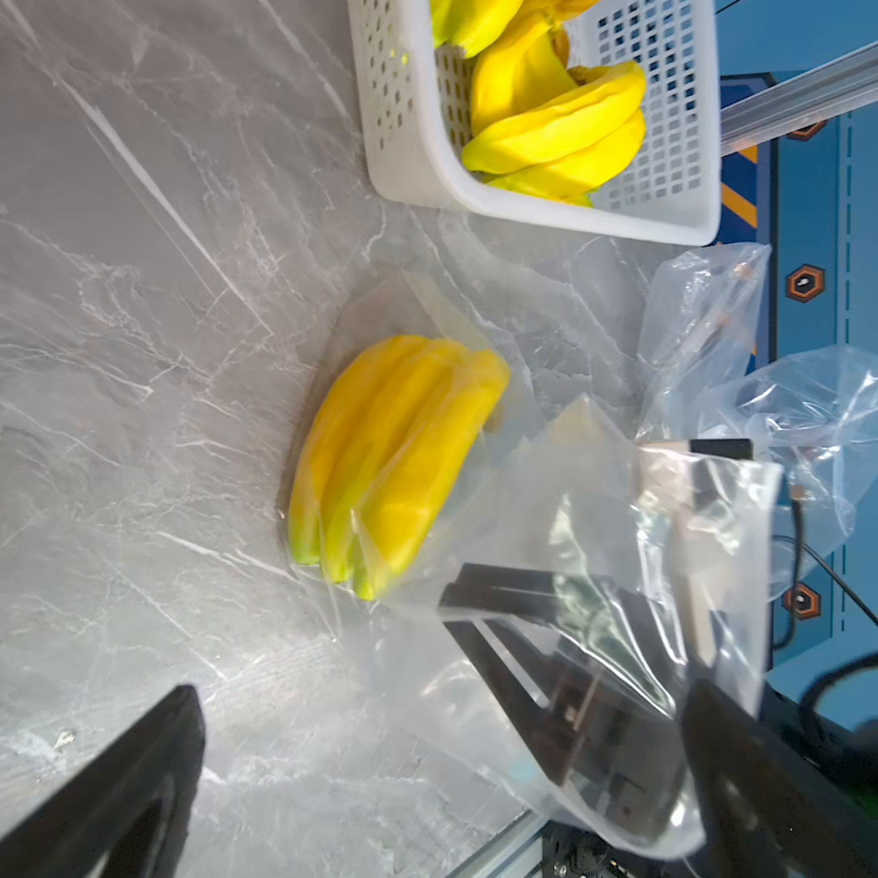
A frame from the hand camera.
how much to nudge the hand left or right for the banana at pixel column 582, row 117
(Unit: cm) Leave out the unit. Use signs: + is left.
-9
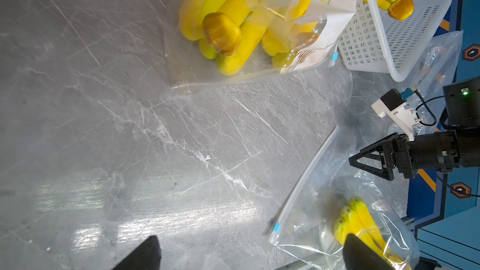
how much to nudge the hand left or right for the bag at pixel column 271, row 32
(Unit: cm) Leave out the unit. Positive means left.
-2
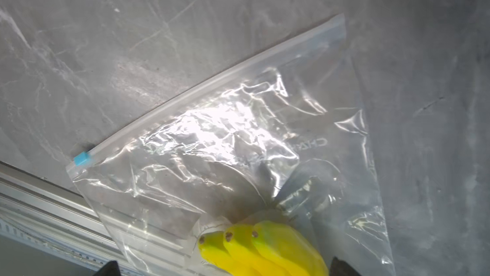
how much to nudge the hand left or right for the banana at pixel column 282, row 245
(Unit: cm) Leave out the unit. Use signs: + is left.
-4
